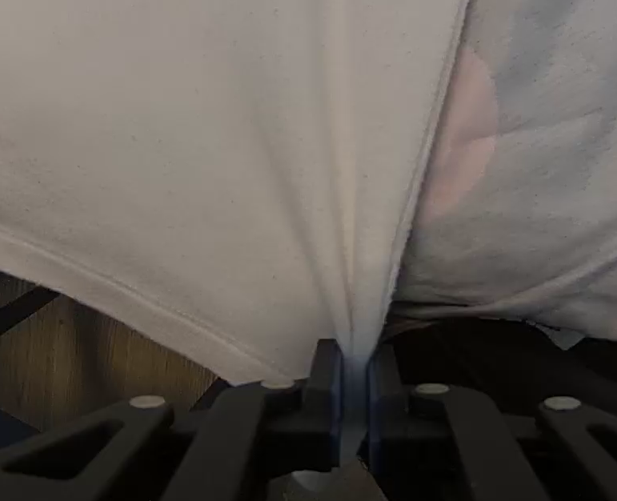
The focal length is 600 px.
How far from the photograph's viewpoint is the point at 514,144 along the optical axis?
18.2cm

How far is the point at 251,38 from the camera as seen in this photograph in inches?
7.05

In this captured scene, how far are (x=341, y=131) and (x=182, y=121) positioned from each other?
0.157ft

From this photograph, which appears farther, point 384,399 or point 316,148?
point 316,148

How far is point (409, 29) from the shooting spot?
17.2 centimetres

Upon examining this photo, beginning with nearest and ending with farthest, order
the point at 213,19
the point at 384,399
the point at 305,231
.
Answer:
the point at 384,399 < the point at 305,231 < the point at 213,19

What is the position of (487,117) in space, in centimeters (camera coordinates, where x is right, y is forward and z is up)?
(5.6, 18.1, 4.2)

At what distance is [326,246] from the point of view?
0.156 meters

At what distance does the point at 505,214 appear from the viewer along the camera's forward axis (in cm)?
18.7

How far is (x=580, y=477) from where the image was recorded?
0.222 ft

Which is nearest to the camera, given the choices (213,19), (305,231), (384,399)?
(384,399)

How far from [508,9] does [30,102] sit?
162 millimetres

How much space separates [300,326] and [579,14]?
135mm

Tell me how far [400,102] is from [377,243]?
1.71 inches

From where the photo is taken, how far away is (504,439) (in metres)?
0.077

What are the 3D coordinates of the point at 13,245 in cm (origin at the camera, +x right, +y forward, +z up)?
(-9.4, 17.5, 0.1)

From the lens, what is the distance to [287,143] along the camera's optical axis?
0.162 metres

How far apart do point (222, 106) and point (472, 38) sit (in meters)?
0.082

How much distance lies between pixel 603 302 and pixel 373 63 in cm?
11.8

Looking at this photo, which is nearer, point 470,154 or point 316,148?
point 316,148

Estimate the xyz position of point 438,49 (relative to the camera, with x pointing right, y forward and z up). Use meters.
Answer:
(0.038, 0.171, 0.060)

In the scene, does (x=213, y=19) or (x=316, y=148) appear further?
(x=213, y=19)

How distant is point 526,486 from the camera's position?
0.212 feet
